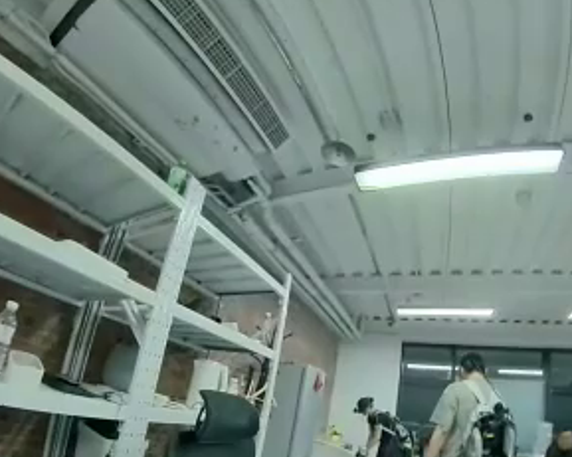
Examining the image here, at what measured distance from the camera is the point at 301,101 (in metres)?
1.90

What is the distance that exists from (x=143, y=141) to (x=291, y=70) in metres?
0.94

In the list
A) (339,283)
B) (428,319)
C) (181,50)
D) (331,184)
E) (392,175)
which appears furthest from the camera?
(428,319)

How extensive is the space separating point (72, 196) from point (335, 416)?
4.76m

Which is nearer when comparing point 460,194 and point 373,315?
point 460,194

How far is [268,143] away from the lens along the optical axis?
5.895 ft

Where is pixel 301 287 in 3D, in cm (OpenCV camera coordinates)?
(18.8, 65.2, 333.0)

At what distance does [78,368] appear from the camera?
104.6cm

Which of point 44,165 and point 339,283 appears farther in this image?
point 339,283

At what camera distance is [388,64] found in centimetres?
161.9

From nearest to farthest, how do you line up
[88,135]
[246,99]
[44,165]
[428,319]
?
[88,135]
[44,165]
[246,99]
[428,319]

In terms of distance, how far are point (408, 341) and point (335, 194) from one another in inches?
144.03

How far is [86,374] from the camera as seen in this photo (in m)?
1.10

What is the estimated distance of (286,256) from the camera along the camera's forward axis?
280.9cm

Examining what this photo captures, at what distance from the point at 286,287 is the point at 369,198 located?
1.15 meters

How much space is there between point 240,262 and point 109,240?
0.70 metres

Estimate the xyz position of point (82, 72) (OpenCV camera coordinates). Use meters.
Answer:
(-1.006, -0.900, 1.345)

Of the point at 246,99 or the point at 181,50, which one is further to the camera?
the point at 246,99

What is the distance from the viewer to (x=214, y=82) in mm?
1540

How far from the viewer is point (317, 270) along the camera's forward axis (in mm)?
3734

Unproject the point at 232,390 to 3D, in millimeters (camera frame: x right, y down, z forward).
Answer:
(-264, 861, 1415)

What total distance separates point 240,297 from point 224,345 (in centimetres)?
76.3

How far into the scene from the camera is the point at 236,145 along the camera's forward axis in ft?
5.92
